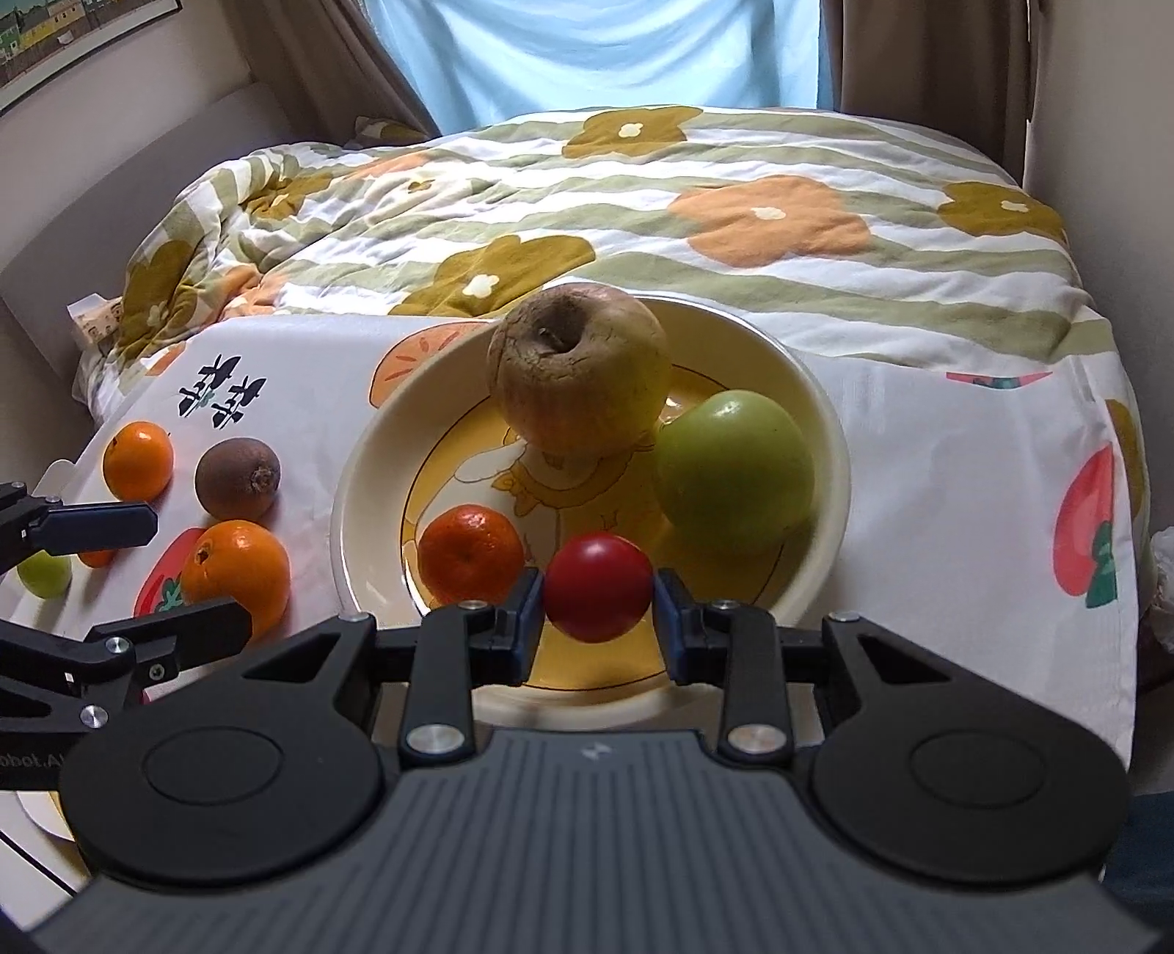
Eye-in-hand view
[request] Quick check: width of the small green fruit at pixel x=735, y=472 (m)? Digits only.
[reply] 0.054
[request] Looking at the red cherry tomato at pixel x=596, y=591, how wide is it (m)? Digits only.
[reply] 0.028
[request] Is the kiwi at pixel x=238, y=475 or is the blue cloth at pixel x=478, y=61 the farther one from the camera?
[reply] blue cloth
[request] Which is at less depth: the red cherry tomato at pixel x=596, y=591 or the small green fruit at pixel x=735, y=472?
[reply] red cherry tomato
